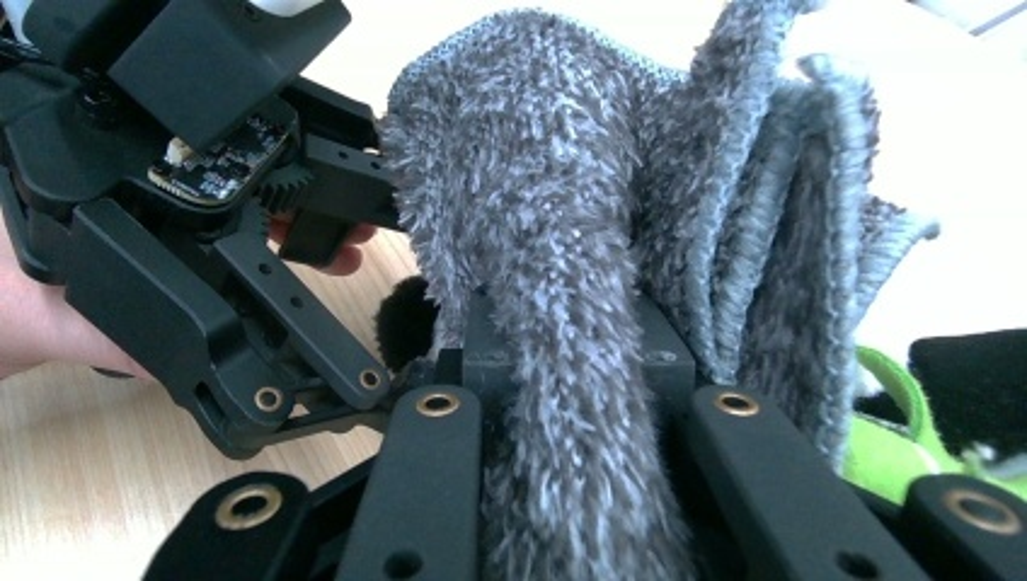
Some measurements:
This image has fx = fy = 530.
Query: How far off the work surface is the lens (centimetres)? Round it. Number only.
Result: 20
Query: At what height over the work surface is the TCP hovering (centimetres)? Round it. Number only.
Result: 10
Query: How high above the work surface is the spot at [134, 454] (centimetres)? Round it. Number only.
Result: 0
